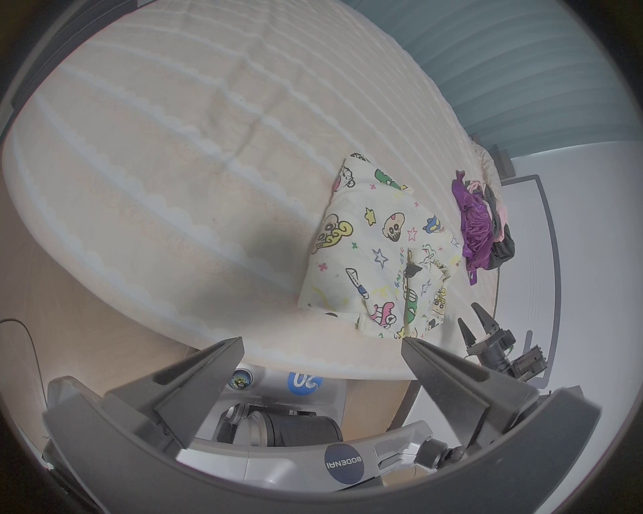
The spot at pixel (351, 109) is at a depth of 236 millimeters.
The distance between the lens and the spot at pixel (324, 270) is 156 millimeters.
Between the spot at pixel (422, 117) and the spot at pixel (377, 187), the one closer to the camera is the spot at pixel (377, 187).
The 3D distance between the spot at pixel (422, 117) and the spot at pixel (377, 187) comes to 471 millimeters.
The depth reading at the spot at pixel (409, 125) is 334 millimeters.
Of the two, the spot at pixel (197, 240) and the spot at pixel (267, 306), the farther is the spot at pixel (267, 306).
